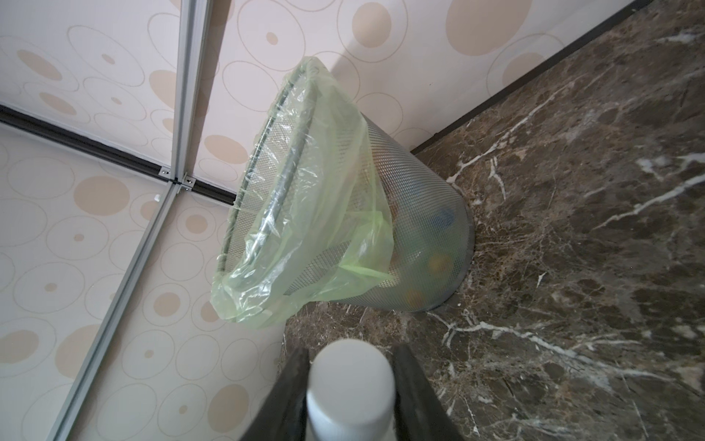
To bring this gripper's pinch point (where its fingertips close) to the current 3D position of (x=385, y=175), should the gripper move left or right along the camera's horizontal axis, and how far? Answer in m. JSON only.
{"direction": "right", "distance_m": 0.036}

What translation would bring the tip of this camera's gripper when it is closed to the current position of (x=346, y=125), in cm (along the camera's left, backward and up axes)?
(0.4, -11.6, 12.4)

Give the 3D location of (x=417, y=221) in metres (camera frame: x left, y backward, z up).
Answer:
(-0.077, -0.291, -0.003)

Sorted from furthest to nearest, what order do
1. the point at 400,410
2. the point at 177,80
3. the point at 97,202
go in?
the point at 97,202 → the point at 177,80 → the point at 400,410

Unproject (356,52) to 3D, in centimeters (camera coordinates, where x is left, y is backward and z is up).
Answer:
(-0.8, -40.0, 25.2)

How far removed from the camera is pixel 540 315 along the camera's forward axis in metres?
0.262

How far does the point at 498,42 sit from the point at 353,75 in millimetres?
226

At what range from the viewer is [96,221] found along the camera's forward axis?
630 millimetres

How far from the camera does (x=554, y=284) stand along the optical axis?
261 mm

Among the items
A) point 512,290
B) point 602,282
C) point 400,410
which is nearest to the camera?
point 400,410

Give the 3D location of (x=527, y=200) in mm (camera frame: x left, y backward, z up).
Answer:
(-220, -310, 21)

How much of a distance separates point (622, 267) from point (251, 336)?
0.832 m

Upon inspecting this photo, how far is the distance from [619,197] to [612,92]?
11.8 cm

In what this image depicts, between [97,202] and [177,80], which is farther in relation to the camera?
[97,202]

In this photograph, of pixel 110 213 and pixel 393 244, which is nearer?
pixel 393 244

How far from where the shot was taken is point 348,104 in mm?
223

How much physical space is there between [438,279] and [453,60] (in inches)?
12.71

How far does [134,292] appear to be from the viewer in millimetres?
632

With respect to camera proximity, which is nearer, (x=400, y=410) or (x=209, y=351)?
(x=400, y=410)

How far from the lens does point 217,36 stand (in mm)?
395

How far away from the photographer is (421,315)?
383mm

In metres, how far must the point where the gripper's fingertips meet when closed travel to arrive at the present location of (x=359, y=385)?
0.022

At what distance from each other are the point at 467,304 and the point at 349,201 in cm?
23.1

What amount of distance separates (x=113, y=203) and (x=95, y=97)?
10.26 inches

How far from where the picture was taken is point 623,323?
213 millimetres

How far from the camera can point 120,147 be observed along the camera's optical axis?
0.669m

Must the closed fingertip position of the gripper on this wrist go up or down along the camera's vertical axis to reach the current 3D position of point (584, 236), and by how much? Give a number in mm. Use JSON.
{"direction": "up", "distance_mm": 33}
